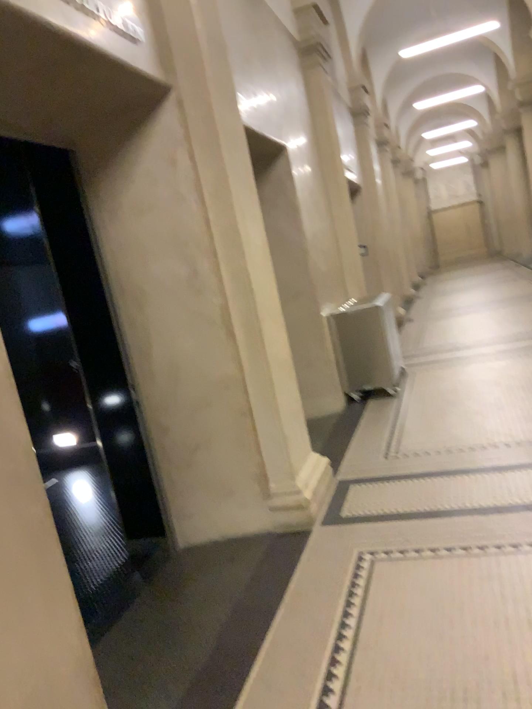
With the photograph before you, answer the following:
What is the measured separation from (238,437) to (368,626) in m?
1.42

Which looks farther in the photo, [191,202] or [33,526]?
[191,202]

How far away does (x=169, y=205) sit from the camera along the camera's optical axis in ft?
11.4

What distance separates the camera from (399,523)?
3.43 metres

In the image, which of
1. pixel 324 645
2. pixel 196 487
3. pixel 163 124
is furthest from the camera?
pixel 196 487

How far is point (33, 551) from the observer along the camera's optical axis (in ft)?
5.77

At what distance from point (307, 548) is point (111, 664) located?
1.21 metres

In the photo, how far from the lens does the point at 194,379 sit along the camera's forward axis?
11.8ft

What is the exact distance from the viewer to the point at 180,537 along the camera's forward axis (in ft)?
12.3

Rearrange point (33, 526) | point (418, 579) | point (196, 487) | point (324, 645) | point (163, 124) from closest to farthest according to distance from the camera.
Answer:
point (33, 526), point (324, 645), point (418, 579), point (163, 124), point (196, 487)

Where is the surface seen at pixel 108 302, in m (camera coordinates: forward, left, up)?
(3.54, 0.94, 0.27)

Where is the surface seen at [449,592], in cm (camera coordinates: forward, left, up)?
(267, -84, -112)

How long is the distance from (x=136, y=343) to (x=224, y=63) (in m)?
1.87

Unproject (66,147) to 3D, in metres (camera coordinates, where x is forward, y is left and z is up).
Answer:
(3.23, 1.09, 1.10)

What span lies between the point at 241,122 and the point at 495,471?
10.4ft

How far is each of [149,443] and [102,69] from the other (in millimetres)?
2117

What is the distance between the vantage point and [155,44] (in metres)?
3.20

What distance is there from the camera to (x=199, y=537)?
3.75 m

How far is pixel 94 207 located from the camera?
3463mm

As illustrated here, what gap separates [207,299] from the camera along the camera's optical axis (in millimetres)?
3545

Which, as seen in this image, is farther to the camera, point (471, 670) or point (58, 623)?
point (471, 670)

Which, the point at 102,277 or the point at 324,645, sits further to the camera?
the point at 102,277

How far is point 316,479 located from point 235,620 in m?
1.26
